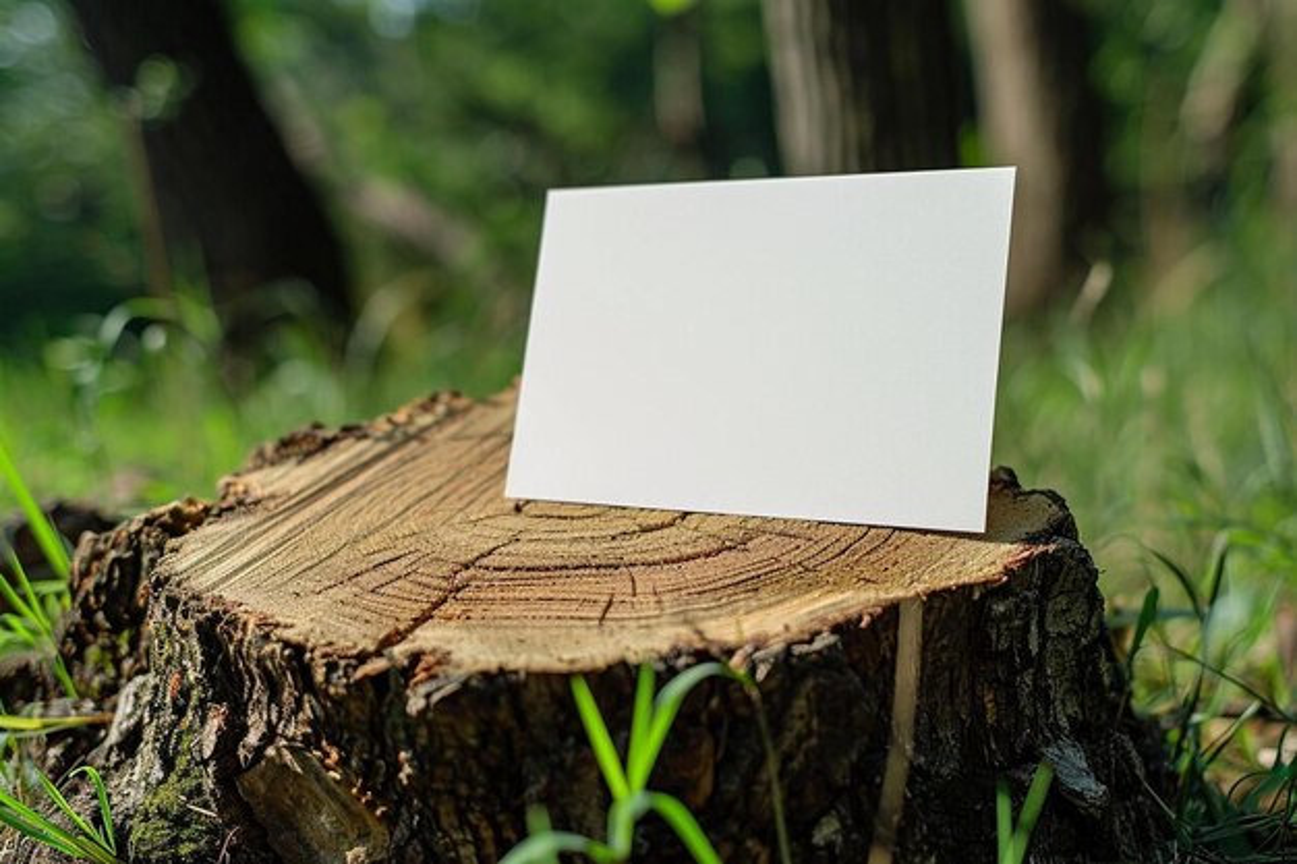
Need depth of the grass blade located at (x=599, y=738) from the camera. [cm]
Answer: 49 centimeters.
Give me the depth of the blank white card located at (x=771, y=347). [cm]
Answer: 64 centimeters.
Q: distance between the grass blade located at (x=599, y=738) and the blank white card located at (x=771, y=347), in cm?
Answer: 19 centimeters.
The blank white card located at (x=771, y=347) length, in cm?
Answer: 16 centimeters.
